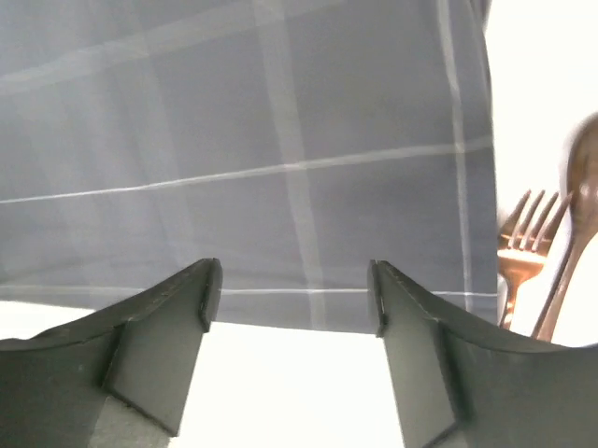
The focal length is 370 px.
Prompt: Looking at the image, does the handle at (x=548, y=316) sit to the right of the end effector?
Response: yes

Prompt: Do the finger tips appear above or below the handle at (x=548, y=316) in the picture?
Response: In the picture, the finger tips are above the handle at (x=548, y=316).

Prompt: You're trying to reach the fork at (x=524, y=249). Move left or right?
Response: I'm going with right.

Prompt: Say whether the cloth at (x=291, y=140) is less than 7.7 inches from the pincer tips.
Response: yes

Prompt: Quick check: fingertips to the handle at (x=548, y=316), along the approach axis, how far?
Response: About 16 millimeters, forward only.

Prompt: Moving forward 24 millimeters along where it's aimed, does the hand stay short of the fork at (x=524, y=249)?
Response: yes

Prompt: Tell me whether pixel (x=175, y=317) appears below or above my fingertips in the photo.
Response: Pixel (x=175, y=317) appears below the fingertips in the photo.

